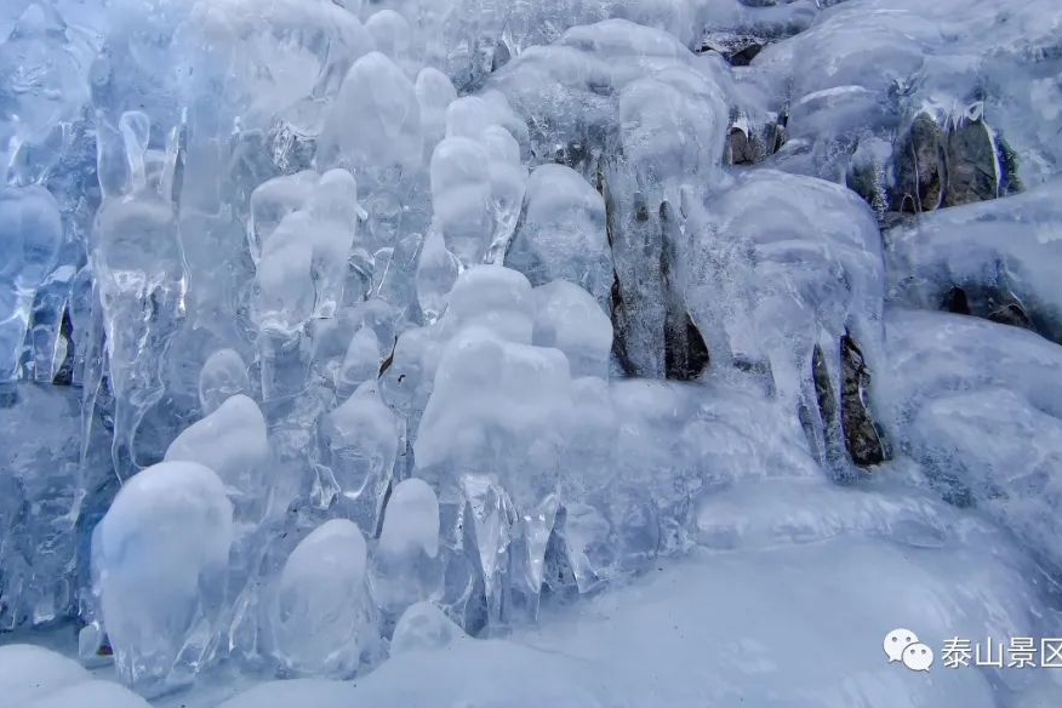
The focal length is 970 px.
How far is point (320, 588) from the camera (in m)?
1.72
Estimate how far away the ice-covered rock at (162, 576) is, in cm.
159.2
